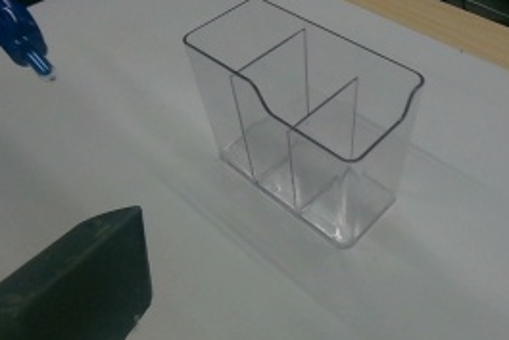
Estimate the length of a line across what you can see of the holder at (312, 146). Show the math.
True span ≈ 11.3 cm
Edges: (256, 186), (330, 31)
Span in pixels = √((330 - 256)² + (186 - 31)²) = 172 px
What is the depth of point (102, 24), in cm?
42.7
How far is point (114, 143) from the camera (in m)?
0.327
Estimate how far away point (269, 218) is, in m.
0.283
